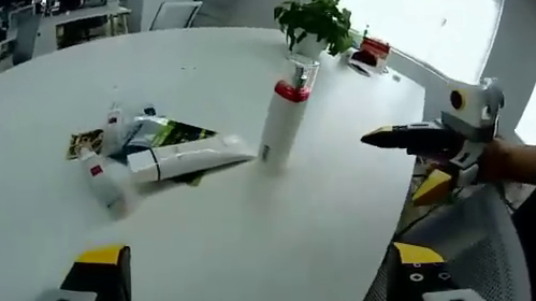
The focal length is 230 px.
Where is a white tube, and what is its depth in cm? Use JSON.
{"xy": [162, 162], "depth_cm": 26.5}
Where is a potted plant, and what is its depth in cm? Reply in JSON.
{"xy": [315, 25], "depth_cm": 84.7}
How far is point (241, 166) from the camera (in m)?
0.334
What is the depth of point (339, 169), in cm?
37.8
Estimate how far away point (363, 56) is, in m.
1.334
